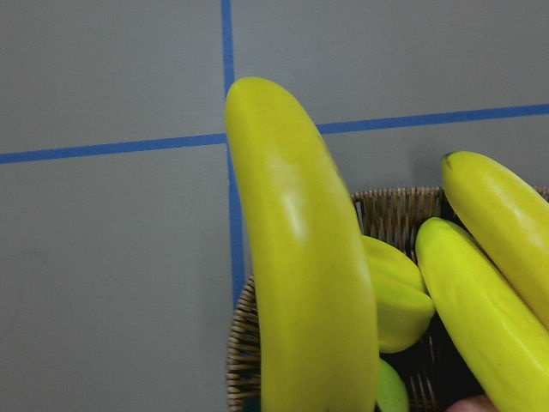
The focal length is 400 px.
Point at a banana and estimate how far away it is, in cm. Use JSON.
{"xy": [315, 296], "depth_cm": 11.4}
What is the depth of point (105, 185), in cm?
37.2
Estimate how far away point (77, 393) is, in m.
0.32
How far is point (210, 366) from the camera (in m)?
0.32
